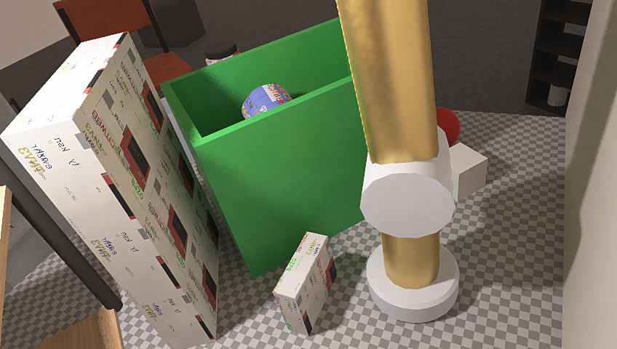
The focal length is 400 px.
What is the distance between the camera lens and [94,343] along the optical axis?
0.499 metres

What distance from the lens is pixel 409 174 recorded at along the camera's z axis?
325 millimetres

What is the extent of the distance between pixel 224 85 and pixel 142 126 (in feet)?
0.640

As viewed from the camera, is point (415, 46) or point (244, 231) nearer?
point (415, 46)

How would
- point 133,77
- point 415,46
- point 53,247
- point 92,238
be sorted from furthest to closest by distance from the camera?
point 53,247 → point 133,77 → point 92,238 → point 415,46

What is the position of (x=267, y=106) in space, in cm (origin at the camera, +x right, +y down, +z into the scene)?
(-5.5, -9.2, 54.3)

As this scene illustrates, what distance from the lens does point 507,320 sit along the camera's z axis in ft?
1.424

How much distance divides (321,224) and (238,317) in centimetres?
16.0

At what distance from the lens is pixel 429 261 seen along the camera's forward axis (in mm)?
419

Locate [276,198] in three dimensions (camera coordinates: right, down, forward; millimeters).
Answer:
(-39, 30, 491)

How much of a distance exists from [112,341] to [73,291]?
139 mm

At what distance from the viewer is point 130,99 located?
402 mm

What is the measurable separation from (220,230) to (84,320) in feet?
0.698

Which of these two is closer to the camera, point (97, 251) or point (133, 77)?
point (97, 251)

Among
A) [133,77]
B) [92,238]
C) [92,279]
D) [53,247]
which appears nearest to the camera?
[92,238]

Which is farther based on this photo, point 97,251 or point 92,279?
point 92,279

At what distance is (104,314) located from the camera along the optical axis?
532 mm

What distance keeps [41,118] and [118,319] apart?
0.334 m

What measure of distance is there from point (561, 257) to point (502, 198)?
115 mm

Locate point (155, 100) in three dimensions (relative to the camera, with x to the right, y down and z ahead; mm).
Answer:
(-181, -87, 475)

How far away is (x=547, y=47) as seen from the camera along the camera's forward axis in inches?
70.50

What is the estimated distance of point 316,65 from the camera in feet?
2.102

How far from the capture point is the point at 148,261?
0.385 meters
